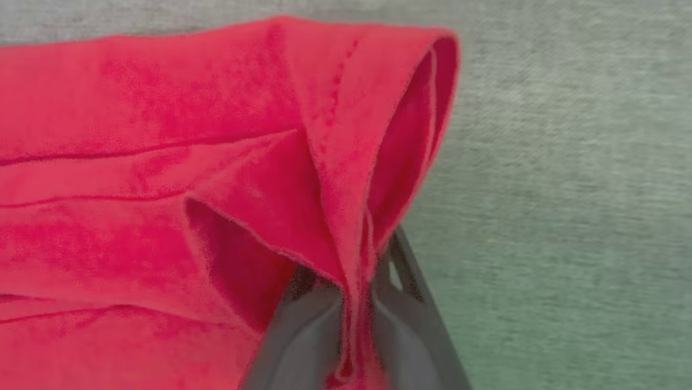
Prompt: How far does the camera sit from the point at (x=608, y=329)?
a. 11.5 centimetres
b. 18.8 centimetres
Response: a

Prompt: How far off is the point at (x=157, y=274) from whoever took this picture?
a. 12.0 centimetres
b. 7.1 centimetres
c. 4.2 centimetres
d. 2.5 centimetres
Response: a

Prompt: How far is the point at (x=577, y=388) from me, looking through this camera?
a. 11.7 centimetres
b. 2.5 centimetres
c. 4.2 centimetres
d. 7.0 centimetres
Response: a

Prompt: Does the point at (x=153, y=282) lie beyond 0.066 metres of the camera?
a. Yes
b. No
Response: a

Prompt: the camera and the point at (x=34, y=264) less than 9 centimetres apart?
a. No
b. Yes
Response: a

